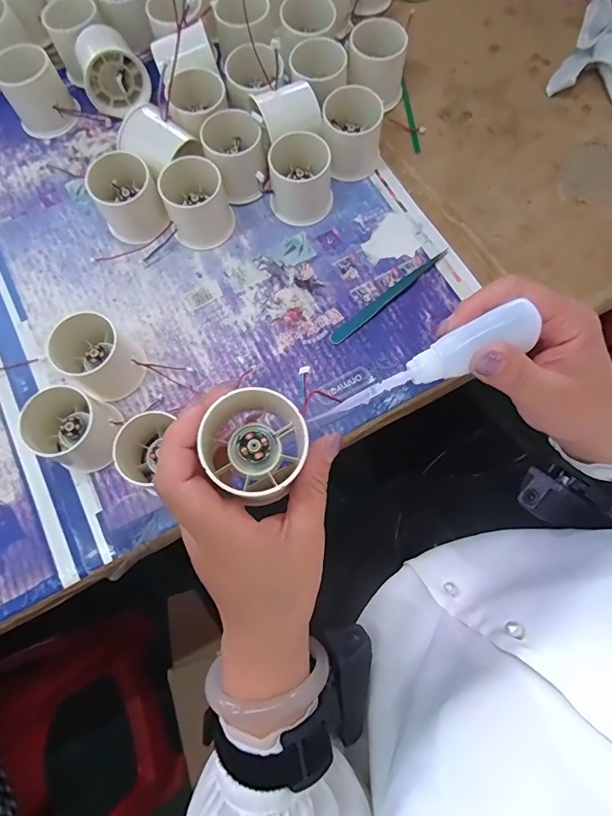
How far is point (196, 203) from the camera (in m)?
0.353
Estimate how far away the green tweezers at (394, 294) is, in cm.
37.1
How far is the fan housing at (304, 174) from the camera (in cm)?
37.8
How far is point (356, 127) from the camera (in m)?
0.361
